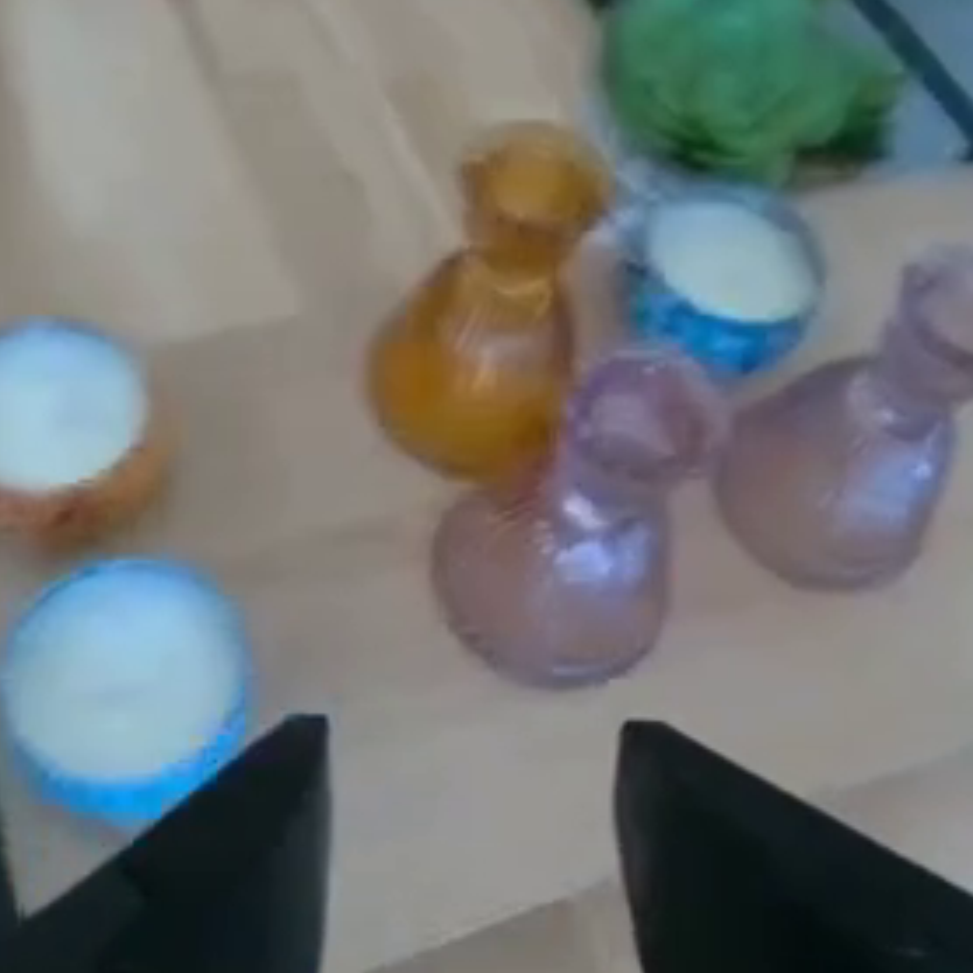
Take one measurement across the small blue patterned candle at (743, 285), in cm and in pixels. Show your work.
Actual size: about 5.7 cm
Edges: (639, 231), (807, 319)
Size in the image = sqrt((807 - 639)^2 + (319 - 231)^2) = 190 px
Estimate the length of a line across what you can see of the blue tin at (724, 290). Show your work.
Actual size: about 6.2 cm
Edges: (724, 187), (724, 379)
Size in the image = 379 - 187 = 192 px
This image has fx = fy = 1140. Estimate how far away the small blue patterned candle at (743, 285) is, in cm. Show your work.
Depth = focal length * actual size / size in the image = 1140 * 5.7 / 190 = 34.2 cm
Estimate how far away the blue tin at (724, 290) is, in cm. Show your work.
Depth = focal length * actual size / size in the image = 1140 * 6.2 / 192 = 36.8 cm
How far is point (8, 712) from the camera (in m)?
0.263
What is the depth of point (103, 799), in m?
0.263
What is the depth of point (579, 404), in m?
0.255
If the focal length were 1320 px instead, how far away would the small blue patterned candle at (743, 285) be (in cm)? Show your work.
Depth = focal length * actual size / size in the image = 1320 * 5.7 / 190 = 39.6 cm
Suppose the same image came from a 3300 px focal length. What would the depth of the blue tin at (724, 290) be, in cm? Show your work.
Depth = focal length * actual size / size in the image = 3300 * 6.2 / 192 = 106.6 cm
